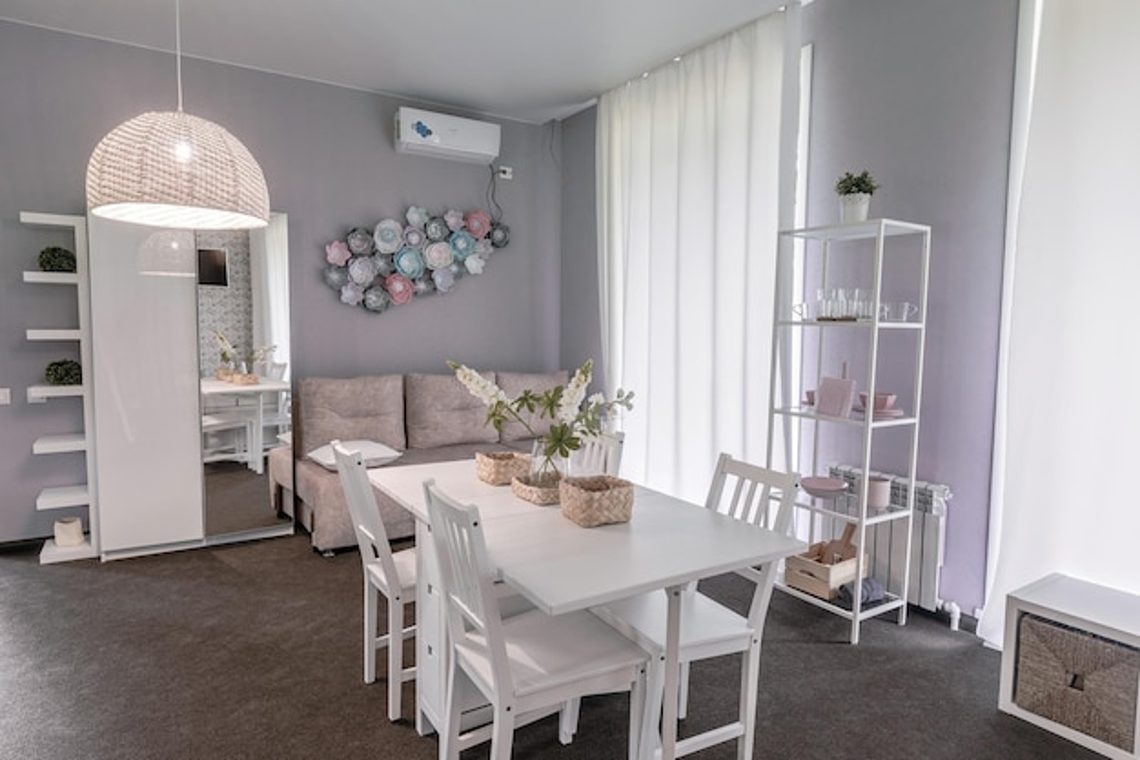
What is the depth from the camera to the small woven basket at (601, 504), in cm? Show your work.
Edges: (558, 499), (634, 499)
True size parallel to the image plane ≈ 21.9 cm
Apparent size = 634 − 558 = 76 px
Focal length ≈ 700 px
Distance from the camera = focal length × true size / apparent size = 700 × 21.9 / 76 = 201.7 cm
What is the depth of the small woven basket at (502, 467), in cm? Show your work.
Edges: (475, 468), (530, 467)
True size parallel to the image plane ≈ 19.5 cm
Apparent size = √((530 − 475)² + (468 − 467)²) = 55 px
Distance from the camera = focal length × true size / apparent size = 700 × 19.5 / 55 = 248.2 cm
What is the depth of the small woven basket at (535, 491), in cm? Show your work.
Edges: (511, 490), (559, 488)
True size parallel to the image plane ≈ 15.6 cm
Apparent size = √((559 − 511)² + (490 − 488)²) = 48 px
Distance from the camera = focal length × true size / apparent size = 700 × 15.6 / 48 = 227.5 cm
